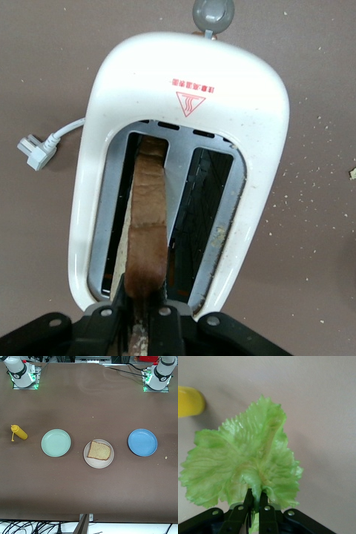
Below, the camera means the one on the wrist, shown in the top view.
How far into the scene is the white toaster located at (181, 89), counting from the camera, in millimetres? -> 163 mm
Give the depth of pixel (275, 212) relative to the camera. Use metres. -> 0.367 m
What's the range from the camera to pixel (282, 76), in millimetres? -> 315 mm
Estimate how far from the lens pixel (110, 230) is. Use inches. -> 8.0 in
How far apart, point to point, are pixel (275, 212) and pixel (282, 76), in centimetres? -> 16.1 cm
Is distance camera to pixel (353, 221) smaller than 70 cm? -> yes
